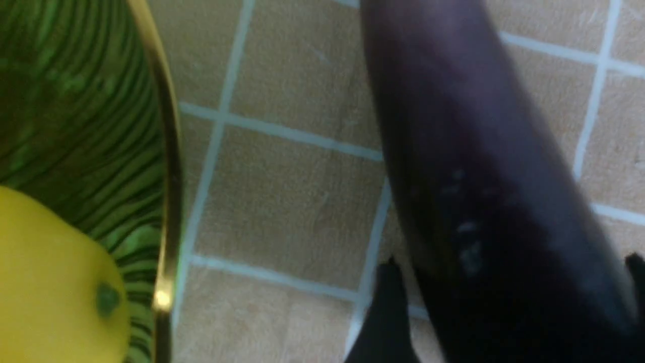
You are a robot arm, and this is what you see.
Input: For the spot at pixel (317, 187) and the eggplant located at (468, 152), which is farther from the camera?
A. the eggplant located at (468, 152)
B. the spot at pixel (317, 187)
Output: B
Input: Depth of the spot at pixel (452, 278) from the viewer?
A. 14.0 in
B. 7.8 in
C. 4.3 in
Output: C
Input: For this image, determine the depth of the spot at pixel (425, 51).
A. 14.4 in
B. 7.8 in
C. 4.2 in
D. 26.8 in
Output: C
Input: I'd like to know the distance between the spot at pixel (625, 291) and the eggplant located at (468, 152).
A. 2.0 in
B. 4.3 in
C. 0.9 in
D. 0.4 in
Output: A
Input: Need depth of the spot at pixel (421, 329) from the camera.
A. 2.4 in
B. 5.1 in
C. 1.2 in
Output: B
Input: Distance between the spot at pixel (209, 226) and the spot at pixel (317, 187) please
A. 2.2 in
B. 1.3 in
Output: B
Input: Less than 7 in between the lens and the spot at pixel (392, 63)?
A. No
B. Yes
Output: B
